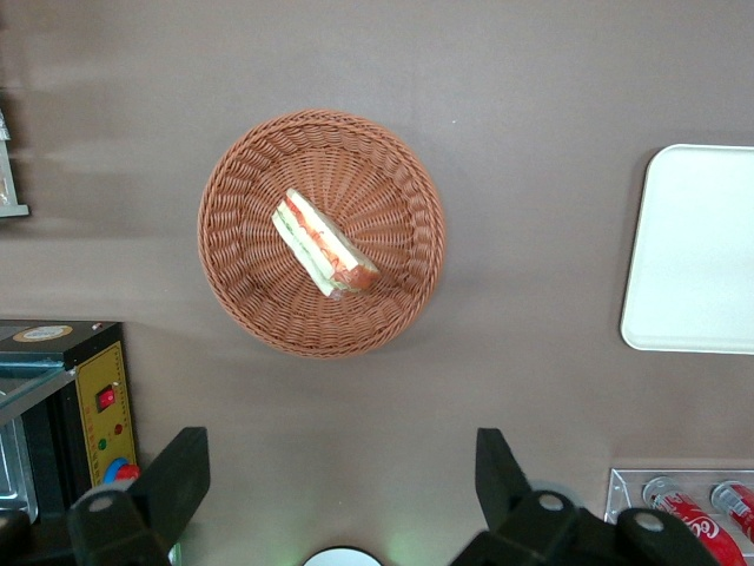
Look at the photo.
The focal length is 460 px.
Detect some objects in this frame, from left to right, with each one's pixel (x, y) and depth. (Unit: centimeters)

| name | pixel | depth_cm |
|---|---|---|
| gray plastic object | [10, 205] | 56.3 |
| white round object | [55, 331] | 57.0 |
| black yellow toaster oven | [66, 428] | 51.6 |
| wrapped sandwich | [335, 265] | 47.8 |
| brown wicker basket | [354, 169] | 56.0 |
| white tray | [626, 486] | 66.8 |
| red soda can | [662, 493] | 65.8 |
| white tray | [690, 283] | 59.5 |

